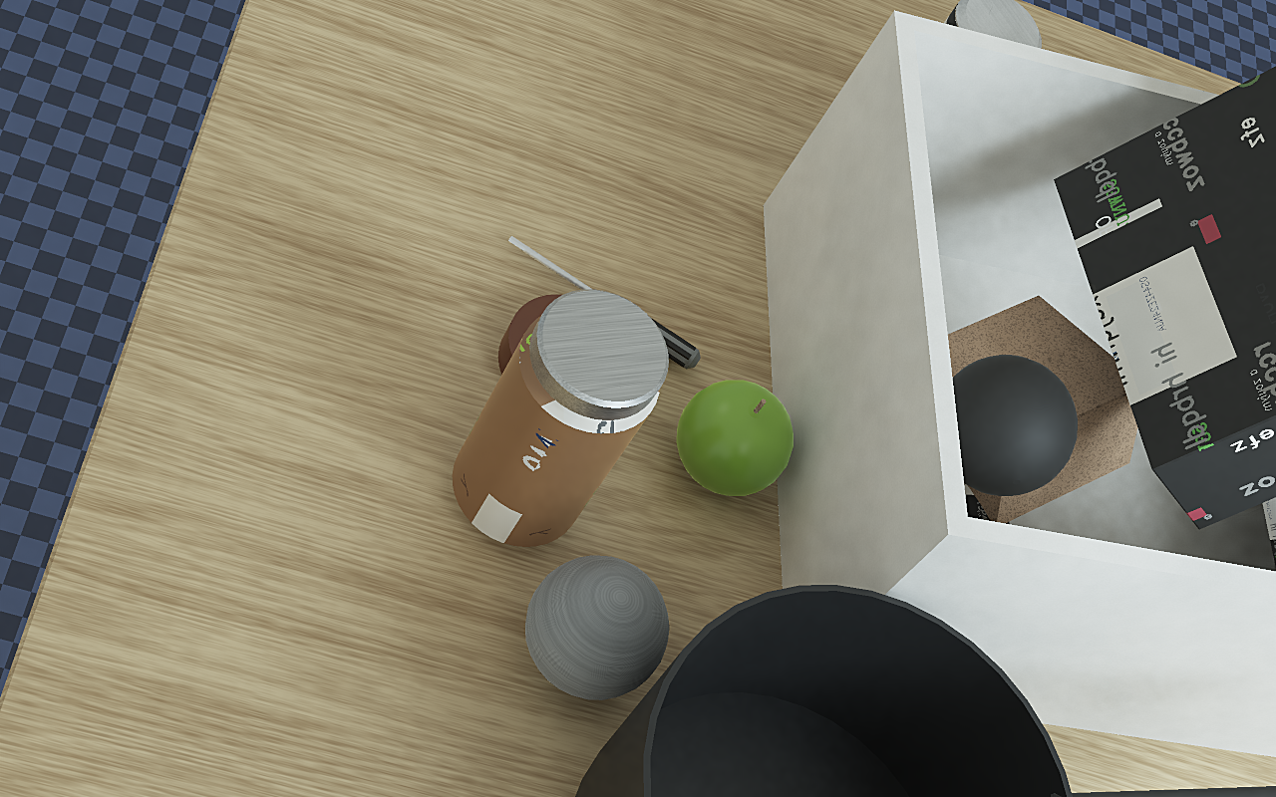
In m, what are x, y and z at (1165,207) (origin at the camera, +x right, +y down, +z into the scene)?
(0.260, -0.094, 0.940)

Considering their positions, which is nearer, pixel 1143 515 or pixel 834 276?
pixel 834 276

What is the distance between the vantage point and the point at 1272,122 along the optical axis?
930 millimetres

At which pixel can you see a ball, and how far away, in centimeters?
[597, 627], 85.0 centimeters

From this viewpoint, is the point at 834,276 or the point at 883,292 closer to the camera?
the point at 883,292

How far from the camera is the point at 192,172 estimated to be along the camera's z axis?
976 millimetres

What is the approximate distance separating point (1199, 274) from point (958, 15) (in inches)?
8.74

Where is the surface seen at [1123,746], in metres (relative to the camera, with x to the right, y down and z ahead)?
(0.253, 0.182, 0.993)

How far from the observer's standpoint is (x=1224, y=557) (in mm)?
1080

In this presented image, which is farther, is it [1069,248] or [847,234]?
[1069,248]

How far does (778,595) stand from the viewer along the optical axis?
827 mm

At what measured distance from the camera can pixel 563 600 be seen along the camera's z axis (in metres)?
0.857

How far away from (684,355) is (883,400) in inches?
5.91

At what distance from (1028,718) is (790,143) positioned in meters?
0.421

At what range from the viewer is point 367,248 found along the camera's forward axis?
989 millimetres

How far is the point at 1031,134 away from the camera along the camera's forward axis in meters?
1.032

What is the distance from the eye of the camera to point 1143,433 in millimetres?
877

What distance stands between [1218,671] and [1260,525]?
20.0 cm
